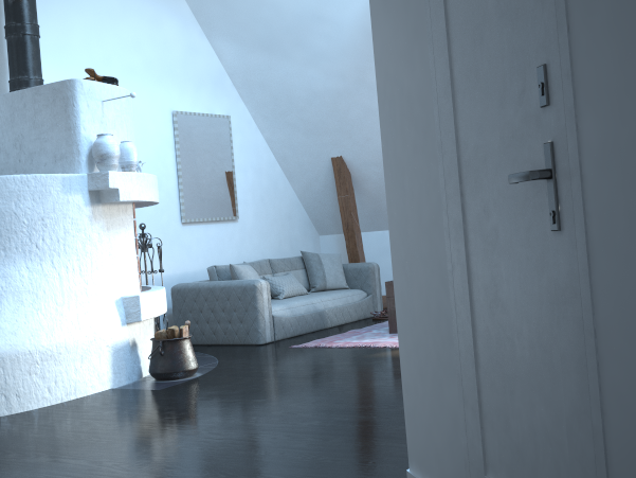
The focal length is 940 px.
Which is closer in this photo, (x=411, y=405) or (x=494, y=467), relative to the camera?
(x=494, y=467)

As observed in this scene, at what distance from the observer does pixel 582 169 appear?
2147 millimetres

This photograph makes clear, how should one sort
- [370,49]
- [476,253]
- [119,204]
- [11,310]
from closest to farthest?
1. [476,253]
2. [11,310]
3. [119,204]
4. [370,49]

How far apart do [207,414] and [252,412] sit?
0.27 metres

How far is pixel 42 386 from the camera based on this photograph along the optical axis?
20.6 ft

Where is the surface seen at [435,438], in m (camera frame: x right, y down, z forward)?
(0.42, 0.72, 3.42)

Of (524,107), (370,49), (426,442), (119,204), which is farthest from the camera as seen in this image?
(370,49)

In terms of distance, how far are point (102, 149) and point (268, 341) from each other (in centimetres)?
281

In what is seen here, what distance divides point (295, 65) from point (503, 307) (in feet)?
25.9

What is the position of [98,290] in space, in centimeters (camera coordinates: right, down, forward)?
(-162, 38, 688)

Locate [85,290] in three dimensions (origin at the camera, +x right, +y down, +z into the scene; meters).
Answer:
(-1.69, 0.38, 6.76)

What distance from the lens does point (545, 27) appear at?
2.25m

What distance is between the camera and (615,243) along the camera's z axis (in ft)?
6.67

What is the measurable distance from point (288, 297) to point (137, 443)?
16.5ft

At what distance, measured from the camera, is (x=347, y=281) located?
10742 mm

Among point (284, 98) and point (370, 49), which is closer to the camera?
point (370, 49)

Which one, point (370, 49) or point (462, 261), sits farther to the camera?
point (370, 49)

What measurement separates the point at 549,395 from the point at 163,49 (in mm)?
8072

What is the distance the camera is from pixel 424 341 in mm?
3444

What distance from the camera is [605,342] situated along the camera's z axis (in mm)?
2113

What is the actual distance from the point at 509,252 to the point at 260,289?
6.31m

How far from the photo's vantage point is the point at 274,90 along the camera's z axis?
10637mm

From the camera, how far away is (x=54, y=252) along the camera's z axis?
6.63 m
